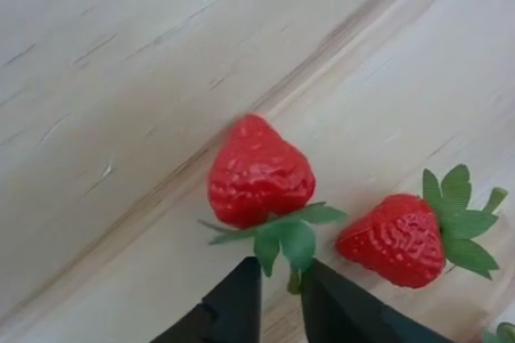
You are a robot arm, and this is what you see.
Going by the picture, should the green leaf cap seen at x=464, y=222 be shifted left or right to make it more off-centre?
Right.

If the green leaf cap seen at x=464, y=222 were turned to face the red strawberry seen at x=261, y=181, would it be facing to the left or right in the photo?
Left.

